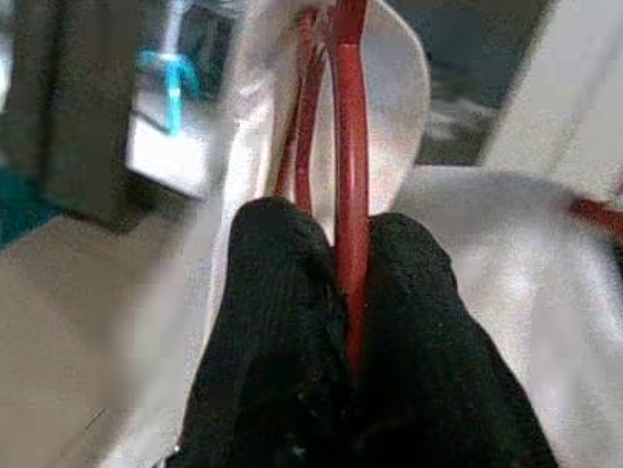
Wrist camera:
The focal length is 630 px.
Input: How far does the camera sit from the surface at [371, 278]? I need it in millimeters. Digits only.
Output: 79
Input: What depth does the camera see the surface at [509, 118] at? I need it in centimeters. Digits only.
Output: 65.2
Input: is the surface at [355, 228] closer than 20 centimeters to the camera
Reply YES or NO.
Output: YES
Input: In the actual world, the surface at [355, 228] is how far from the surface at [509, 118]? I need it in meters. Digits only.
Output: 0.614
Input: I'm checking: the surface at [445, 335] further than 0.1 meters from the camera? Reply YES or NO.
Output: NO
